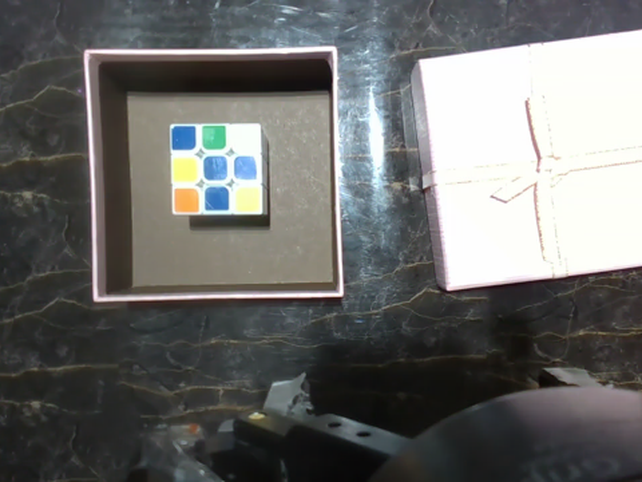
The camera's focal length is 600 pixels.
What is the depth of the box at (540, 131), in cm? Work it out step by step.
Physical size ≈ 14.8 cm
Opposite edges: (529, 46), (559, 276)
Size in the image = √((559 - 529)² + (276 - 46)²) = 232 px
Distance from the camera = focal length · physical size / size in the image = 600 · 14.8 / 232 = 38.3 cm
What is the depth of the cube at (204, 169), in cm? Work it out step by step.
Physical size ≈ 5.7 cm
Opposite edges: (171, 169), (266, 169)
Size in the image = 266 - 171 = 95 px
Distance from the camera = focal length · physical size / size in the image = 600 · 5.7 / 95 = 36.0 cm
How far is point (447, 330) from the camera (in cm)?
42.5
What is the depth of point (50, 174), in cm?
42.5
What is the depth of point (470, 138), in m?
0.391
